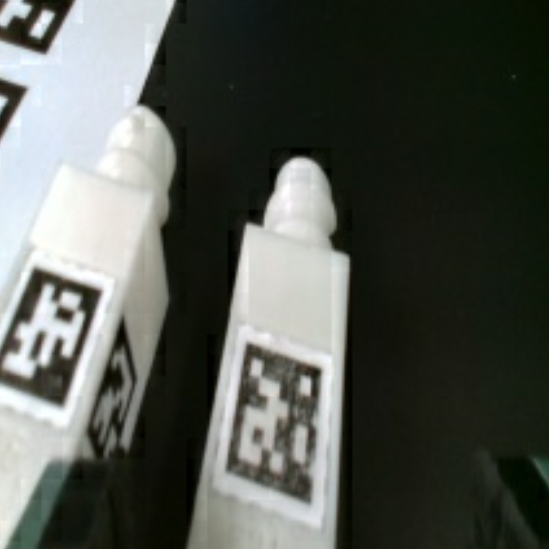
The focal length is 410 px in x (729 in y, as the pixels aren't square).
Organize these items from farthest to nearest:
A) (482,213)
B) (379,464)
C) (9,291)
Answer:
(482,213), (379,464), (9,291)

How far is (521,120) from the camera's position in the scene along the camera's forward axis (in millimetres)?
193

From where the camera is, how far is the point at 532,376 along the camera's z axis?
14.3cm

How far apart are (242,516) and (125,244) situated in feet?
0.176

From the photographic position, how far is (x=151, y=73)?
185 millimetres

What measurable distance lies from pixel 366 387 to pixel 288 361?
4.7 cm

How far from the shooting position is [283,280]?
10.9cm

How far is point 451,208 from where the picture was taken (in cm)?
16.9

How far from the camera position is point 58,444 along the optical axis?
89 millimetres

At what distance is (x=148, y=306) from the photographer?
122 millimetres

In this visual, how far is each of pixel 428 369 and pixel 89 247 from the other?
109 mm

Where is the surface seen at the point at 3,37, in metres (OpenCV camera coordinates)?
(-0.124, -0.061, 0.186)

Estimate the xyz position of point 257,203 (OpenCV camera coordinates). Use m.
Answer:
(-0.007, -0.016, 0.162)

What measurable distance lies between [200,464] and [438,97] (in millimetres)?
147

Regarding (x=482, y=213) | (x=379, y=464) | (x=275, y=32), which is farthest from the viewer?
(x=275, y=32)

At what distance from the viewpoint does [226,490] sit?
8.7cm

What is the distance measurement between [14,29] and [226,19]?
0.322 ft

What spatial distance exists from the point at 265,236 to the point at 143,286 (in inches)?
1.40

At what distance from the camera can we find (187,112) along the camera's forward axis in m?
0.178

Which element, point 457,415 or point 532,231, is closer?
point 457,415

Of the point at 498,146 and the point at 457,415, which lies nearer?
the point at 457,415

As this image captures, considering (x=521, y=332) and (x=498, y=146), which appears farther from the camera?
(x=498, y=146)

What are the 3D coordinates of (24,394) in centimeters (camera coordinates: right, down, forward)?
(-5.7, 1.5, 9.3)
